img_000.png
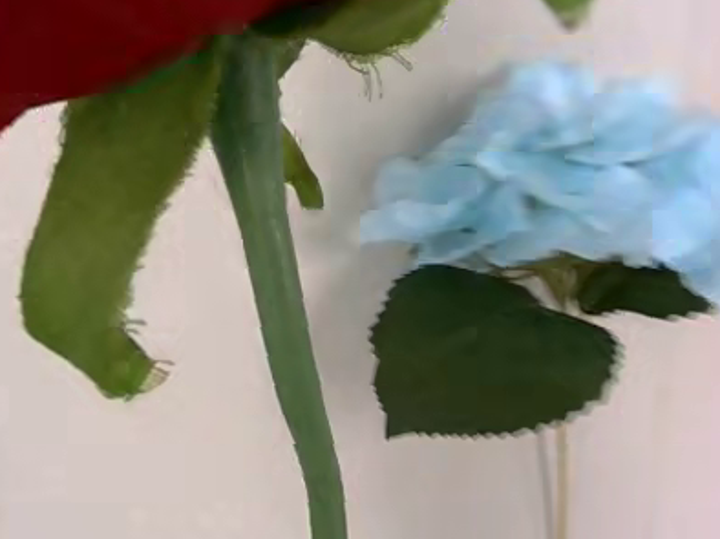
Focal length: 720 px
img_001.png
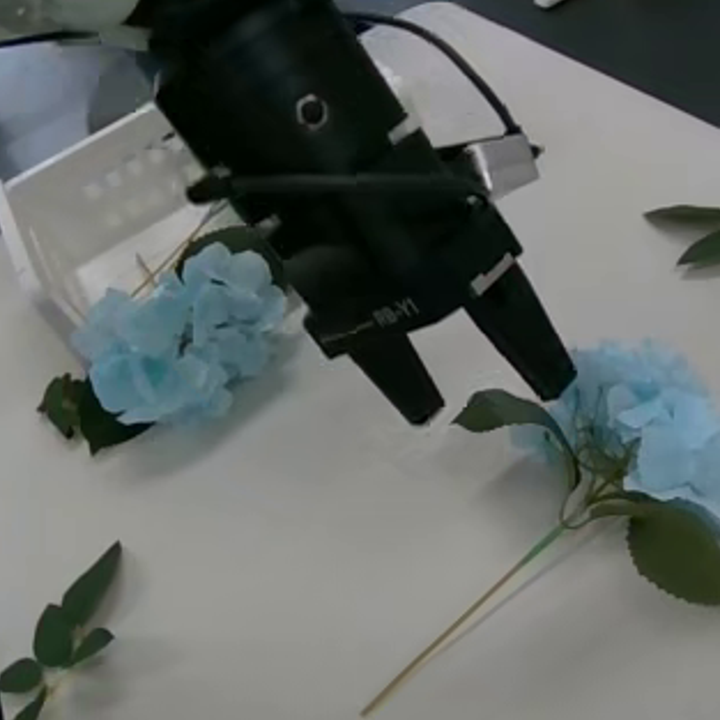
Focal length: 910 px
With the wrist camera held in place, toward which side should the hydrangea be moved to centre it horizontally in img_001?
right
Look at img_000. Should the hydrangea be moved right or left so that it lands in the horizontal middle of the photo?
left
